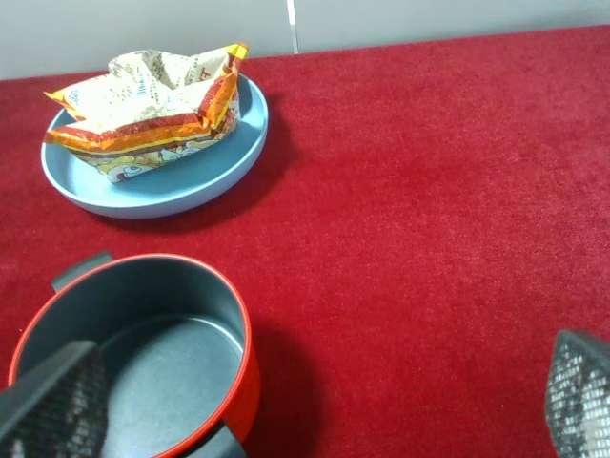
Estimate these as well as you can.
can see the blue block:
no
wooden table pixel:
not in the image
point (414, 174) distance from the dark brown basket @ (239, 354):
not found
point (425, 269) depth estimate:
45.9 centimeters
